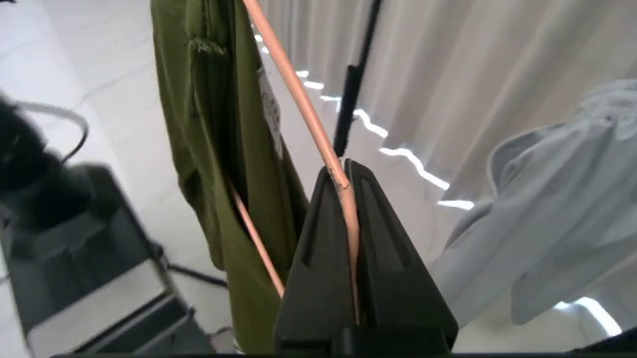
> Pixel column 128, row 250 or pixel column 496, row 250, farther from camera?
pixel column 496, row 250
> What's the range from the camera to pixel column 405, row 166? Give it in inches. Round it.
64 inches
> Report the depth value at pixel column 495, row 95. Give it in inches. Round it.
47 inches
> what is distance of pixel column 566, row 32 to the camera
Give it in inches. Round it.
37 inches
